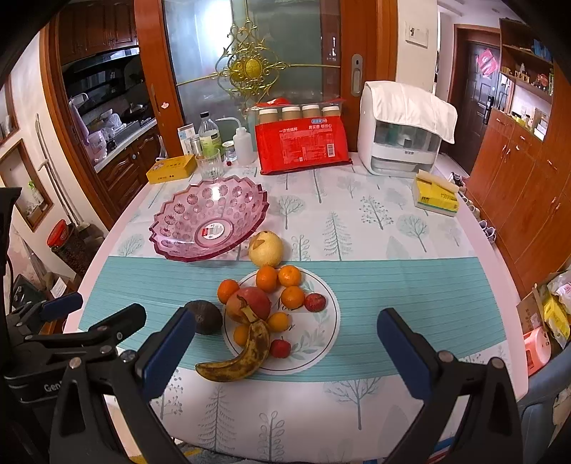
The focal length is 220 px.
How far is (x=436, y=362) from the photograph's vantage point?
0.06m

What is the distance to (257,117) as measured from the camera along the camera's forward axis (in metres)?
0.57

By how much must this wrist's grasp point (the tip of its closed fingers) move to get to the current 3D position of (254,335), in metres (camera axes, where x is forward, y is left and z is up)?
(0.158, 0.046, -0.091)

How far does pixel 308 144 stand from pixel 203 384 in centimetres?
64.7

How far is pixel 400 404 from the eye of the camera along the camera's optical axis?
0.24m

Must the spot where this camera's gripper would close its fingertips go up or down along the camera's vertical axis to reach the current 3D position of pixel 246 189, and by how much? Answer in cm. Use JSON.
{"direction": "up", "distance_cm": 17.2}

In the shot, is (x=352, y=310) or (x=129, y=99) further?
(x=129, y=99)

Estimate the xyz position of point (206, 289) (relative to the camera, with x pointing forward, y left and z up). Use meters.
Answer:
(0.400, 0.157, -0.085)

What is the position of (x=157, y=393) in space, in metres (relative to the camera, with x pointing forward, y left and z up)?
(0.063, 0.053, -0.061)

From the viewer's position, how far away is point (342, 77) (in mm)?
560

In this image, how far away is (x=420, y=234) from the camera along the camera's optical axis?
0.46 metres

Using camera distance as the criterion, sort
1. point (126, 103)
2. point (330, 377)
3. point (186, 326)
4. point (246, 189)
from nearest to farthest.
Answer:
1. point (186, 326)
2. point (330, 377)
3. point (246, 189)
4. point (126, 103)

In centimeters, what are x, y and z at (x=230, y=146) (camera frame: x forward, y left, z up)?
(69.8, 19.8, 35.0)

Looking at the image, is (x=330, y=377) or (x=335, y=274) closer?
(x=330, y=377)

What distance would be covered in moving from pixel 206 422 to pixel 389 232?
1.732 feet

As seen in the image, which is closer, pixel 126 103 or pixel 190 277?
pixel 190 277

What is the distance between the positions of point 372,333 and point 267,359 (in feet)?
0.58

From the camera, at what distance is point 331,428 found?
0.750ft

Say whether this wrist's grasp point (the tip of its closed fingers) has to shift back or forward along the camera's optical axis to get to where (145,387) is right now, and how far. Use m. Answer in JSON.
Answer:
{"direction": "back", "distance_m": 0.073}

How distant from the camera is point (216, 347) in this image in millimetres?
323

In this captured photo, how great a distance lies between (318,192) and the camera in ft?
1.90

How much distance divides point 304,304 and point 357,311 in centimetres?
9.5

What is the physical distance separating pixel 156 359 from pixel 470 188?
2431 mm

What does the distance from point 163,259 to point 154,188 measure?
1.232 feet

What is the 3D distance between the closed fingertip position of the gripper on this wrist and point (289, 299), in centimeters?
22.6

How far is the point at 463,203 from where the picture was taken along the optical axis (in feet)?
1.76

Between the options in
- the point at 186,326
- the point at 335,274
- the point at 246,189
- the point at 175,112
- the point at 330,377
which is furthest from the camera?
the point at 175,112
